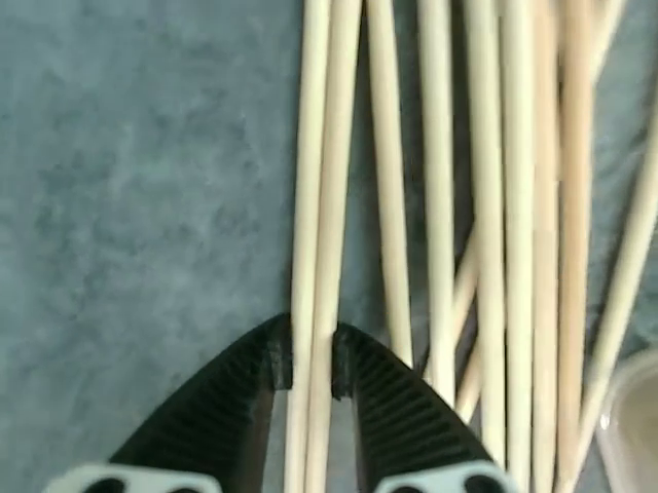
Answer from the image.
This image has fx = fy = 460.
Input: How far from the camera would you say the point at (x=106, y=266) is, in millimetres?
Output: Approximately 114 millimetres.
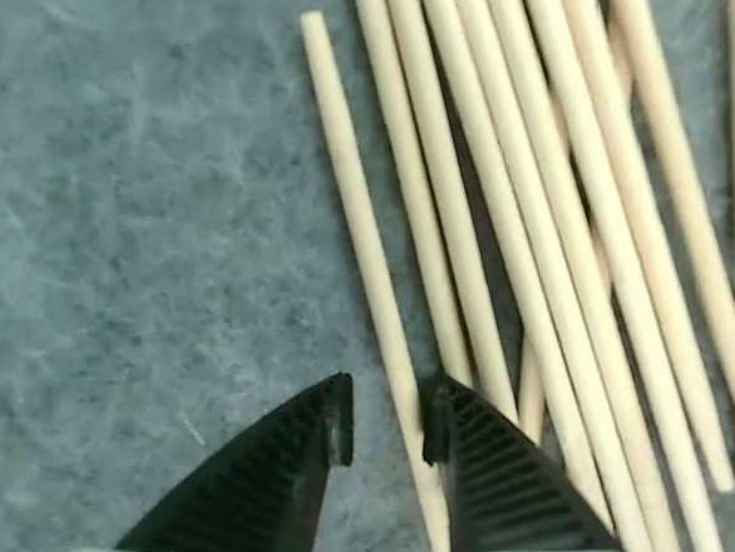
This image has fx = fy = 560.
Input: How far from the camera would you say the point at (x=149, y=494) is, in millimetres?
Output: Approximately 127 millimetres.
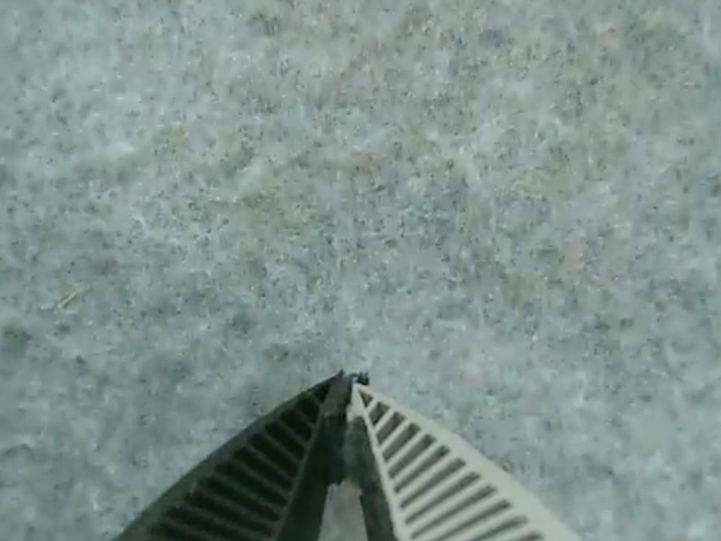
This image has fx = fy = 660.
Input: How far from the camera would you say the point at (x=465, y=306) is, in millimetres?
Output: Approximately 134 millimetres.
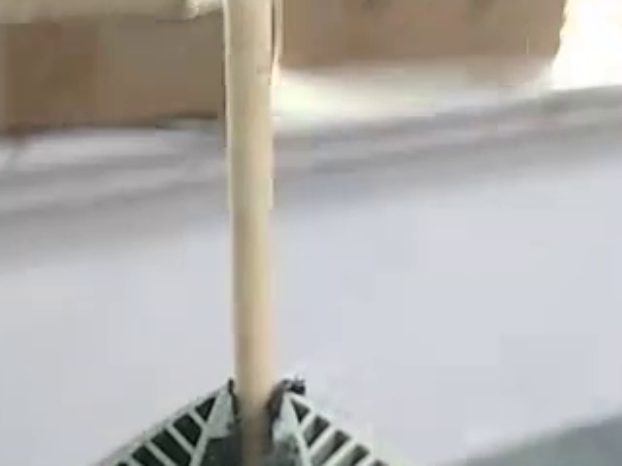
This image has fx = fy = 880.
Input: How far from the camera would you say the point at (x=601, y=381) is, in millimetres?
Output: Approximately 660 millimetres.
